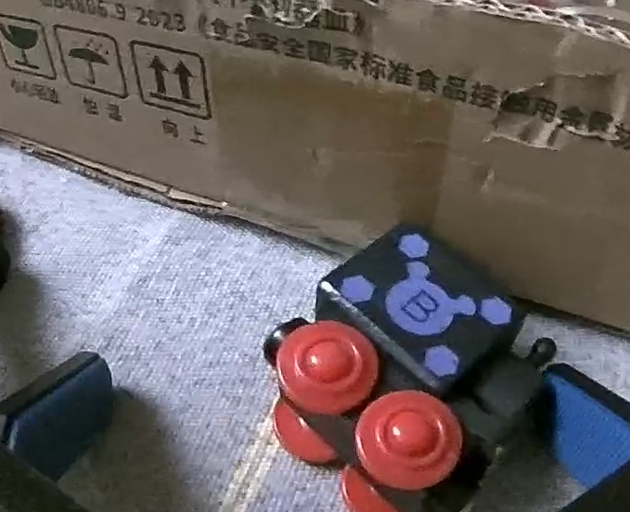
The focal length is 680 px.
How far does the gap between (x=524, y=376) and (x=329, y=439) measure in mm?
42

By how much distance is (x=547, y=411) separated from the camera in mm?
137

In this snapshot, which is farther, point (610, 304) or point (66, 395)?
point (610, 304)

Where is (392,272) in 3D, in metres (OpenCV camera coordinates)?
(0.016, 0.003, 0.144)

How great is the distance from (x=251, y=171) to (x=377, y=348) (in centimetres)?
5.9

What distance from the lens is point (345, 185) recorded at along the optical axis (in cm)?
16.0

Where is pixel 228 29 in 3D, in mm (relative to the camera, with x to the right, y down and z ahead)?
(-18, -47, 139)

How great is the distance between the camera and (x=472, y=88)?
0.415ft

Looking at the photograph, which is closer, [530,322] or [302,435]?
[302,435]

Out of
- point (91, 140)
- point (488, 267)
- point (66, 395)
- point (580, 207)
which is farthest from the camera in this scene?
point (91, 140)

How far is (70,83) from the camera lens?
0.172 m

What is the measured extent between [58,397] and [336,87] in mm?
81

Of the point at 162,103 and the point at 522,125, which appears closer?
the point at 522,125

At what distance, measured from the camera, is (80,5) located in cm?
14.9

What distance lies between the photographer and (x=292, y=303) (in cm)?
17.2

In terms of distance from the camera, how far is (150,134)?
17.4 cm

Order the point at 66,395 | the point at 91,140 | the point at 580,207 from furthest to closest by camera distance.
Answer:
the point at 91,140
the point at 580,207
the point at 66,395

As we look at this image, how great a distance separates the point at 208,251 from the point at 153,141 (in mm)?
32

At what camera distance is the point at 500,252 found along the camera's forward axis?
0.156 metres

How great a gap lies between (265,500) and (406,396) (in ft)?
0.134

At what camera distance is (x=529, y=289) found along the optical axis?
161mm

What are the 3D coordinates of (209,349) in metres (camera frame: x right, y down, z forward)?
(-0.025, 0.022, 0.164)

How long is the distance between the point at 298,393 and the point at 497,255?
5.9 cm
